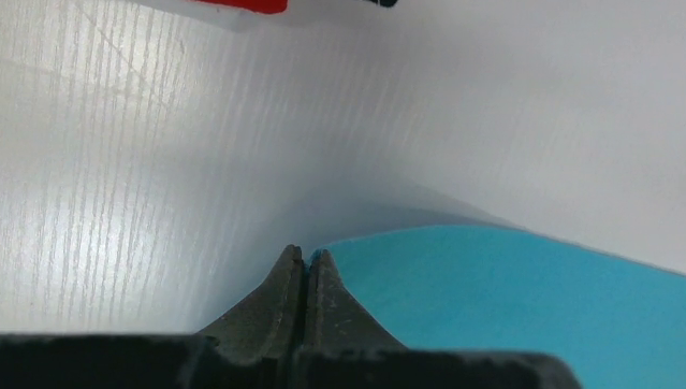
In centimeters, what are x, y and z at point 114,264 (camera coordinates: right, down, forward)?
(-9.5, 2.9, 18.9)

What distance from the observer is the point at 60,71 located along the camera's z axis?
16.6cm

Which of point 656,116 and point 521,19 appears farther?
point 656,116

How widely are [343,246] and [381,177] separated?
0.036 meters

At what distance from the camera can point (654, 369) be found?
283 millimetres

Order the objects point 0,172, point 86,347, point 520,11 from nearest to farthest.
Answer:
point 86,347 → point 0,172 → point 520,11

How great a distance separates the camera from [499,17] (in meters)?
0.200

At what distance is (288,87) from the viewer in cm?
18.7

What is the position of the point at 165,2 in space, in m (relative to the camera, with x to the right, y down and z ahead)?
(-0.065, -0.070, 0.168)

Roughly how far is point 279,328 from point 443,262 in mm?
154

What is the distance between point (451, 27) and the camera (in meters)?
0.196

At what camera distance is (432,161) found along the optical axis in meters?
0.210

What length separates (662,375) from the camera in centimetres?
28.6

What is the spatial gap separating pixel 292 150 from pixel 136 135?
0.061m

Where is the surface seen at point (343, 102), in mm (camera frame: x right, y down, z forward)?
(0, -38, 194)

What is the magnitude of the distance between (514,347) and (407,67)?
161 mm

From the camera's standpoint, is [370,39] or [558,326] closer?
[370,39]

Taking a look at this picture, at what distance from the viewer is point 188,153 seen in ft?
0.604

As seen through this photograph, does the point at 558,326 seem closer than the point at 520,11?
No

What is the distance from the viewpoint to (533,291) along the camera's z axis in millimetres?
244

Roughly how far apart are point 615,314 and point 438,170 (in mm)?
145

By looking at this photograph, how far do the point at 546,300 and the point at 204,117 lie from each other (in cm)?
19.6

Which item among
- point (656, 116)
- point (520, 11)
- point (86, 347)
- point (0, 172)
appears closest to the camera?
point (86, 347)
